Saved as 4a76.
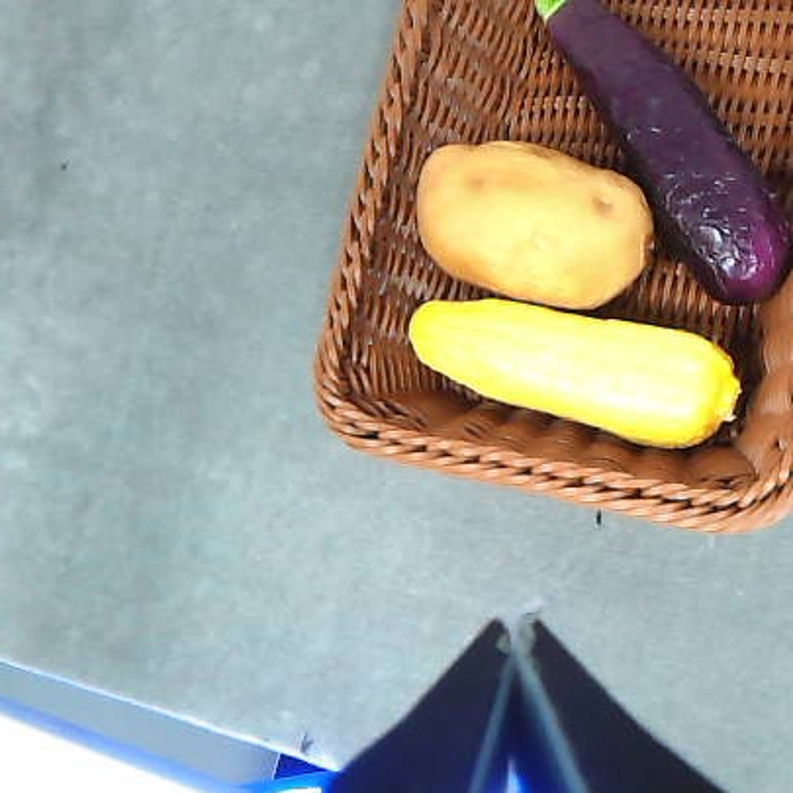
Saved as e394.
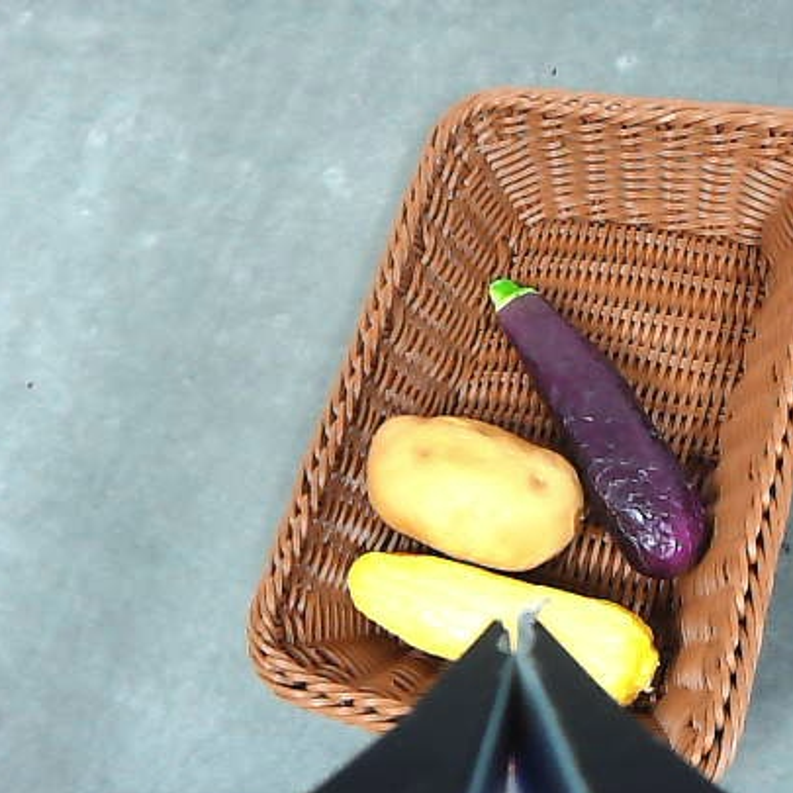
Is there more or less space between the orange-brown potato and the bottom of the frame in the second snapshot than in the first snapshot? Less
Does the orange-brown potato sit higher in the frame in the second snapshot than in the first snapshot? No
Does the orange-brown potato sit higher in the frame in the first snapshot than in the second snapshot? Yes
